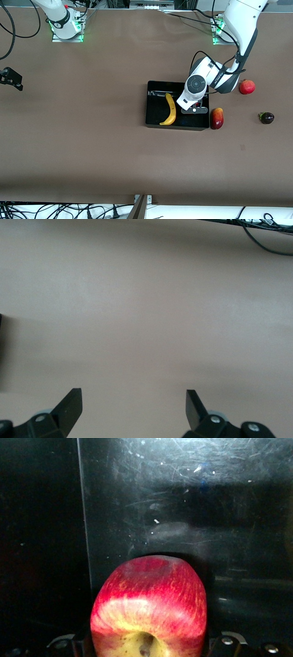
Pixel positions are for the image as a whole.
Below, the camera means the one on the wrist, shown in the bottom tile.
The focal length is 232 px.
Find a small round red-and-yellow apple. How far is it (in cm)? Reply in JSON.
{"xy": [149, 615], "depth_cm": 10.9}
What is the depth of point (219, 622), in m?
0.179
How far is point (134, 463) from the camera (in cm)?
15.2
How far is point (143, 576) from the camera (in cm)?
12.6
